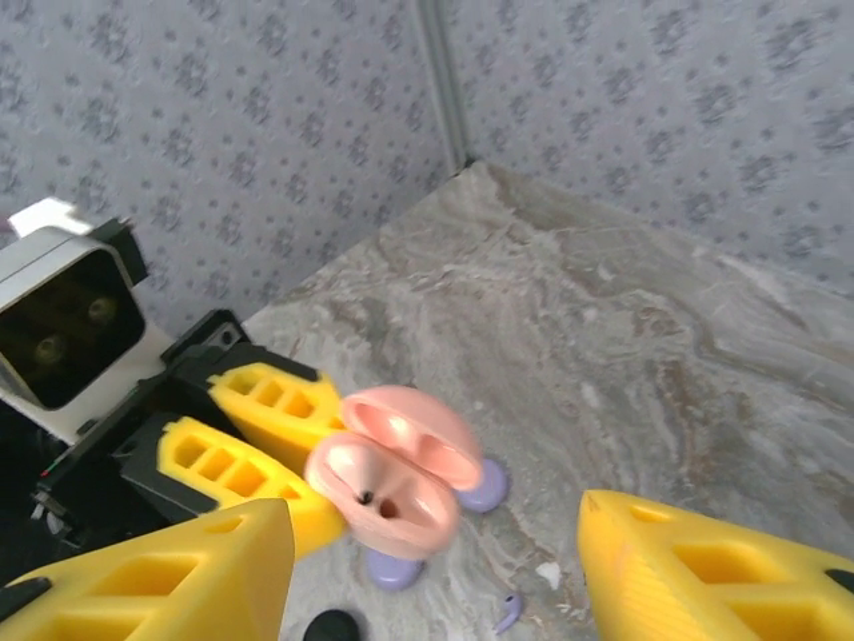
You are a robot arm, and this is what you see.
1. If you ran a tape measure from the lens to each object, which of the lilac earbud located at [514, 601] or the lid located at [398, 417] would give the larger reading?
The lilac earbud.
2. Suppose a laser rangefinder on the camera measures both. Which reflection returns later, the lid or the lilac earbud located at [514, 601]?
The lilac earbud.
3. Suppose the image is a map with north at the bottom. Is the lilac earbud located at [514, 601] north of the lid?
Yes.
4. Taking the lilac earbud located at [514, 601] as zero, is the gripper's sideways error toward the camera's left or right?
Left.
